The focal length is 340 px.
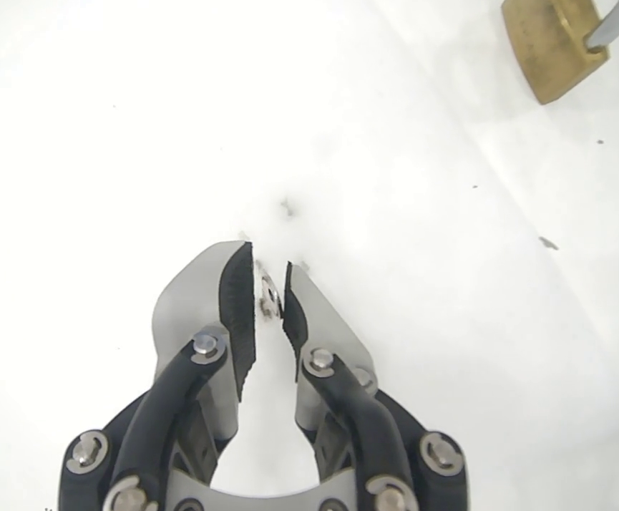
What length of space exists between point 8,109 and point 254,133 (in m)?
0.148

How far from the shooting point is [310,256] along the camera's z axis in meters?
0.153

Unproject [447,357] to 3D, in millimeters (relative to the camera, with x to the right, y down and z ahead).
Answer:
(59, 43, 148)

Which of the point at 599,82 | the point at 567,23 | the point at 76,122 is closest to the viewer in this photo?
the point at 567,23

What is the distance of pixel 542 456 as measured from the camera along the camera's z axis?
0.146 meters

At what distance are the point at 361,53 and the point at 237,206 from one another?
8.5cm

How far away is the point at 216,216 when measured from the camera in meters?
0.158

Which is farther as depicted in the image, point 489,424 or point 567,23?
point 489,424

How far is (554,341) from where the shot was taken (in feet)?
0.475

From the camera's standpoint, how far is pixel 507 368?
14.6 cm

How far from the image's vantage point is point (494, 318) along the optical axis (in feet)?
0.482

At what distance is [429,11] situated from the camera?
0.150m

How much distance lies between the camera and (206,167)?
159 millimetres

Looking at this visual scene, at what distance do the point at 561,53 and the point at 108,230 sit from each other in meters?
0.203

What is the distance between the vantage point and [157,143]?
0.162 meters

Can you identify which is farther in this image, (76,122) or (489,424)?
(76,122)

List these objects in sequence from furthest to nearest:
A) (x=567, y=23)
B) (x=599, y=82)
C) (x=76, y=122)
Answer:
1. (x=76, y=122)
2. (x=599, y=82)
3. (x=567, y=23)

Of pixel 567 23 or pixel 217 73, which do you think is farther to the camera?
pixel 217 73

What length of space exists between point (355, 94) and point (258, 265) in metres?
0.085

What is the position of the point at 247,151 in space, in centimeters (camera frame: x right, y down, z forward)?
(-2.8, -4.8, 15.7)

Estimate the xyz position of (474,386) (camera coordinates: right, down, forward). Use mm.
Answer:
(70, 55, 147)

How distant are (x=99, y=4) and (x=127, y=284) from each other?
0.146m

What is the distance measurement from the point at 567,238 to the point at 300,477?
0.155 meters
